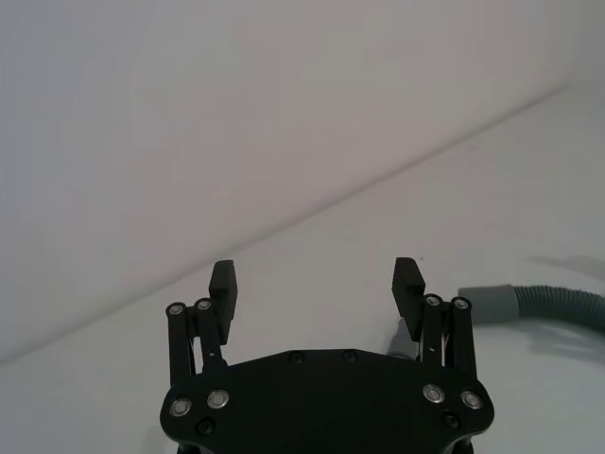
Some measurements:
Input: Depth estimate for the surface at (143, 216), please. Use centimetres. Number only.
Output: 35.6
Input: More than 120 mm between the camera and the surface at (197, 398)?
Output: No
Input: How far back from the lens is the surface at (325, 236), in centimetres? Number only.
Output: 39.8
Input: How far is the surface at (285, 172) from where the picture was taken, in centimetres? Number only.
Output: 41.9
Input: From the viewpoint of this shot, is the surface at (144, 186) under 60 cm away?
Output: Yes
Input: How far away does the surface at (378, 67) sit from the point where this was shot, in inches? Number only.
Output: 16.6
